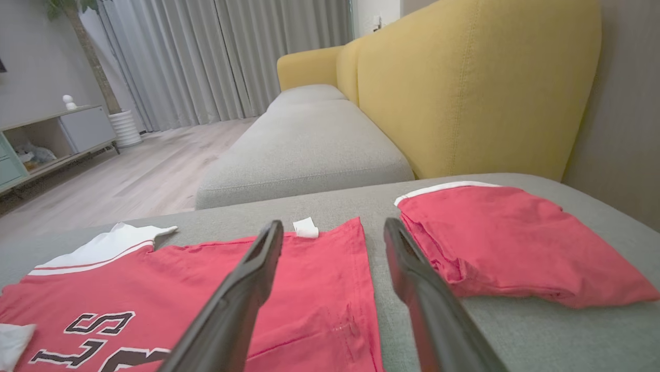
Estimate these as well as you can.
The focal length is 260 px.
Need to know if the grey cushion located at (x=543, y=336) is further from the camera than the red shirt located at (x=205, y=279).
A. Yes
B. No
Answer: B. No
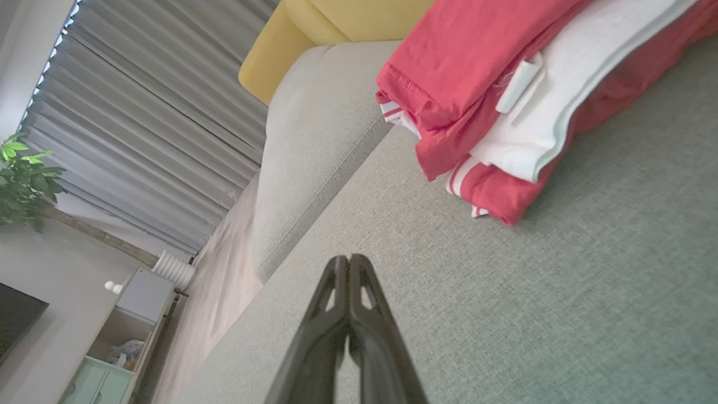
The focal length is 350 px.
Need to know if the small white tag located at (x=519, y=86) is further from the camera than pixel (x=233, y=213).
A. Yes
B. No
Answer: B. No
